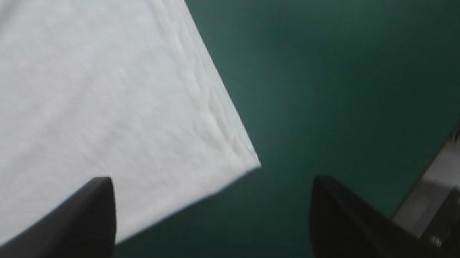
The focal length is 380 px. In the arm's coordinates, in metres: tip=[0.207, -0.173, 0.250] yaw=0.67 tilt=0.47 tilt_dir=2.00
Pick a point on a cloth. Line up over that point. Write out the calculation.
Cloth: pixel (95, 80)
Going straight down, the gripper lands at: (189, 166)
Offset right in the image ≈ -0.068 m
Offset up in the image ≈ 0.067 m
Image right, in the arm's axes = (cos(yaw), sin(yaw)) = (cos(0.67), sin(0.67)) = (0.784, 0.621)
Image up, in the arm's axes = (-sin(yaw), cos(yaw)) = (-0.621, 0.784)
Move = offset right · image right + offset up · image up = -0.068 · (0.784, 0.621) + 0.067 · (-0.621, 0.784) = (-0.095, 0.010) m
Target = tip + move = (0.207, -0.173) + (-0.095, 0.010) = (0.112, -0.163) m
Length of the move = √((-0.095)² + 0.010²) = 0.096 m
Lined up already (within 0.02 m)? 0.096 ≥ 0.02, so no
